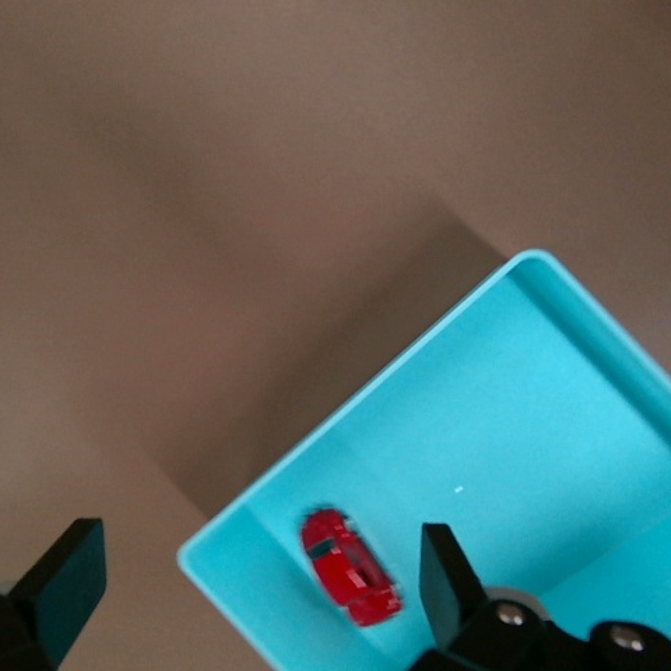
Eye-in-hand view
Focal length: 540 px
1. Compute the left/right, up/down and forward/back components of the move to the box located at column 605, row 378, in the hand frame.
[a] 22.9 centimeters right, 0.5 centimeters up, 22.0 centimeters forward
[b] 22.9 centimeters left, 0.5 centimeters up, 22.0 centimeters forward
[a] 22.9 centimeters right, 0.5 centimeters up, 22.0 centimeters forward
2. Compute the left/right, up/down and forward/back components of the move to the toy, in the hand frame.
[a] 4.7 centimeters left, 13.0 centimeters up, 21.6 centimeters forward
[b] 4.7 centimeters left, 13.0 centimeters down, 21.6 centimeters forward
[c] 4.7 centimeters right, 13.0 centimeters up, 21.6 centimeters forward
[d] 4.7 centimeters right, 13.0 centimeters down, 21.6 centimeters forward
[d] 4.7 centimeters right, 13.0 centimeters down, 21.6 centimeters forward
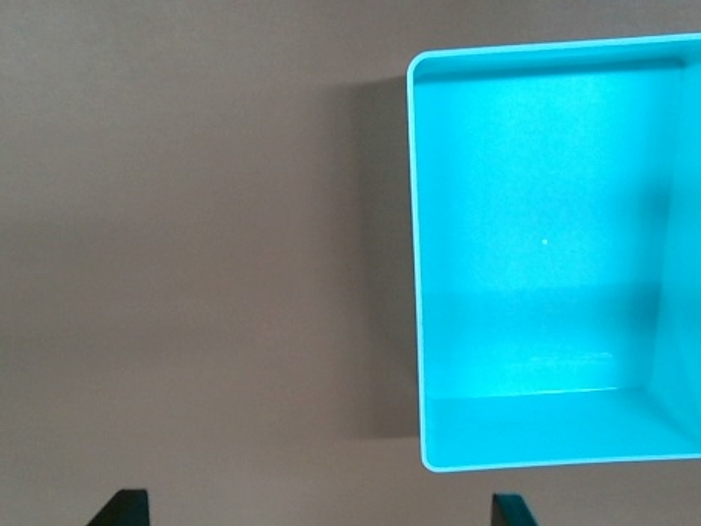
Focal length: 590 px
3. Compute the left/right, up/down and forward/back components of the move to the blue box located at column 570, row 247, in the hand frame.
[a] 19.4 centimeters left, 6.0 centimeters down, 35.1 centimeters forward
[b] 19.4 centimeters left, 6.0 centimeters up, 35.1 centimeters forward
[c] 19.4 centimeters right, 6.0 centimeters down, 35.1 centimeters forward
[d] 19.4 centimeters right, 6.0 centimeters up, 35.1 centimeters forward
[d] 19.4 centimeters right, 6.0 centimeters up, 35.1 centimeters forward
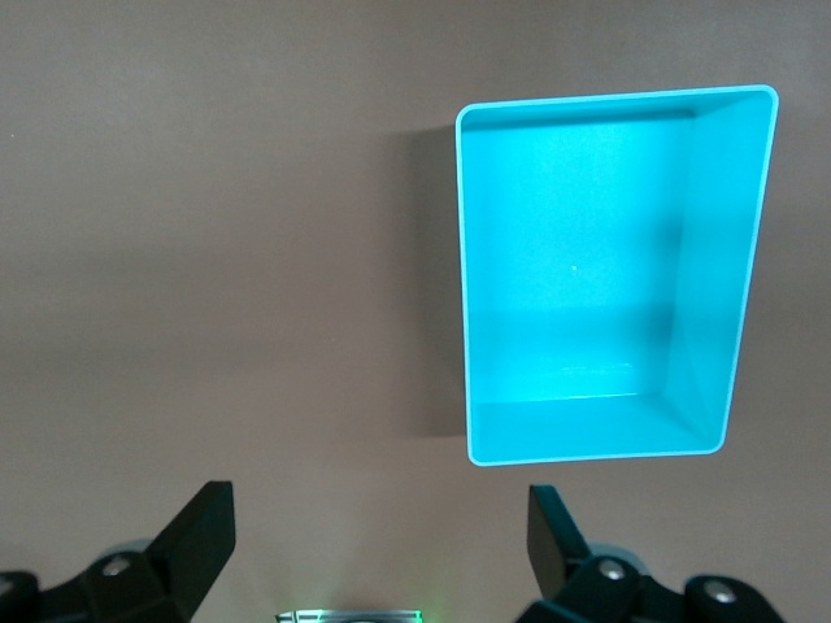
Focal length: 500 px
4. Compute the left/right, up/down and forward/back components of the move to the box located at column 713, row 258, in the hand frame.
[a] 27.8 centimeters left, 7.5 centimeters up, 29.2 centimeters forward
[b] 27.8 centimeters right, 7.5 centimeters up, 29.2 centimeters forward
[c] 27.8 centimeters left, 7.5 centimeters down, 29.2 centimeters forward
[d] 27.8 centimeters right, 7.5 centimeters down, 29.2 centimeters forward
[b] 27.8 centimeters right, 7.5 centimeters up, 29.2 centimeters forward
